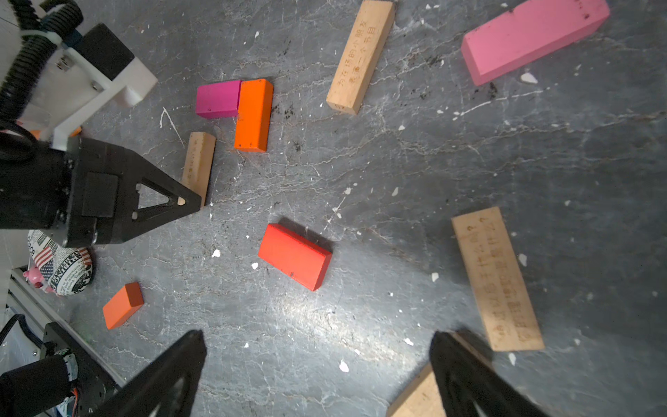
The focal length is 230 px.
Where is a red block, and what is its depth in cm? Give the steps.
Location: (294, 256)
Edges: (262, 239), (325, 274)
Size in the image = √((325 − 262)² + (274 − 239)²) = 72 px
Physical size ≈ 6.2 cm
Distance from the camera = focal length × physical size / size in the image = 230 × 6.2 / 72 = 19.8 cm
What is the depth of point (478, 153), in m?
0.16
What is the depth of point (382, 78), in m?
0.18
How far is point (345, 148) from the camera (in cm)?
19.4
